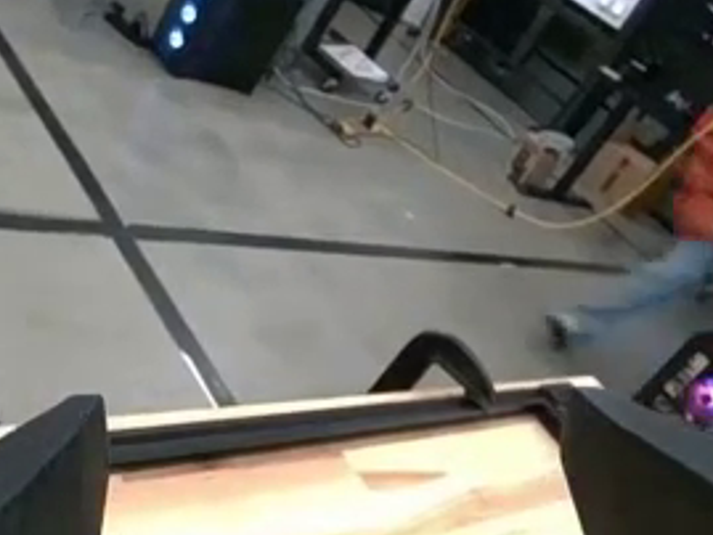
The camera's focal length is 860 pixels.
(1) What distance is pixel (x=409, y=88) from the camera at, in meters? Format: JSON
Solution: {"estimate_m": 5.019}
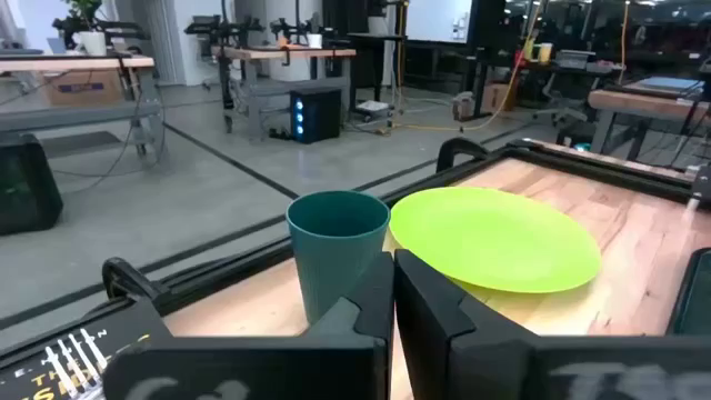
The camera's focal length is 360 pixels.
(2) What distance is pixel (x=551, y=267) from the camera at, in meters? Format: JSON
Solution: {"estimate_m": 0.408}
